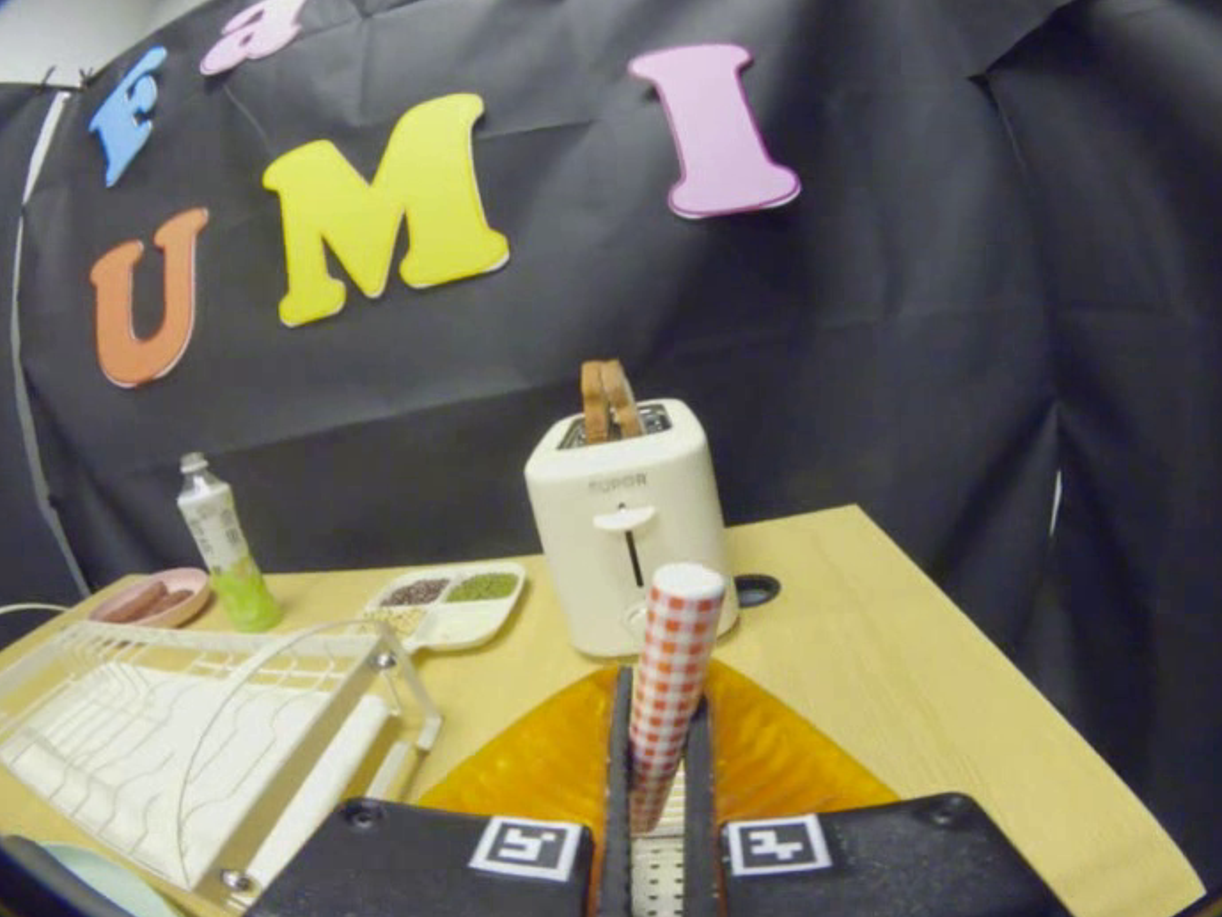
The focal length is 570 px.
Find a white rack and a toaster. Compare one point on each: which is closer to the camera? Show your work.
White rack: at (286, 719), depth ≈ 28.2 cm
Toaster: at (618, 493), depth ≈ 33.6 cm
Comparison: 28.2 < 33.6
Answer: white rack
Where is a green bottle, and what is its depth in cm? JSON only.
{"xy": [208, 502], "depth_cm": 42.3}
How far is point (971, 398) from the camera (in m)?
0.663
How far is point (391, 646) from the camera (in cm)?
29.0
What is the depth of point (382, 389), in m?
0.660
